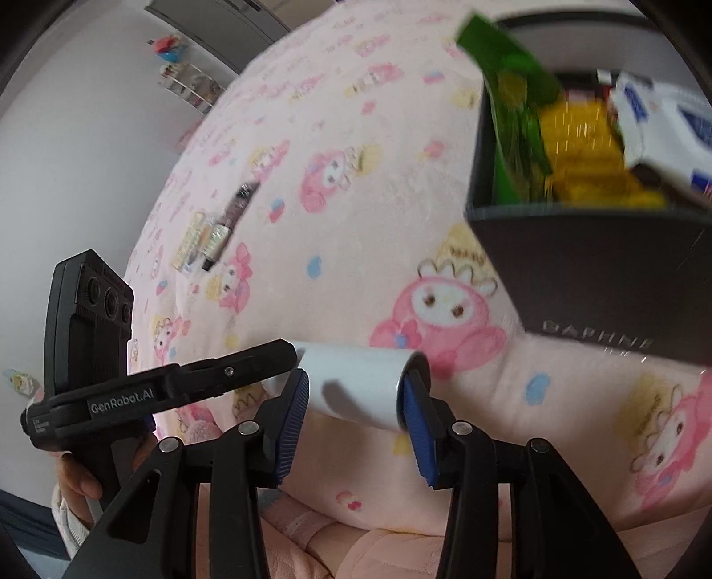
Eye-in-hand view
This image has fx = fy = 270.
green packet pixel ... x=512, y=103
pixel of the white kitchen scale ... No white kitchen scale visible
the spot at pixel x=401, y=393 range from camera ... 106 mm
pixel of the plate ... Not in the image
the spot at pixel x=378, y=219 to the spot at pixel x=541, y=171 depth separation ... 115 mm
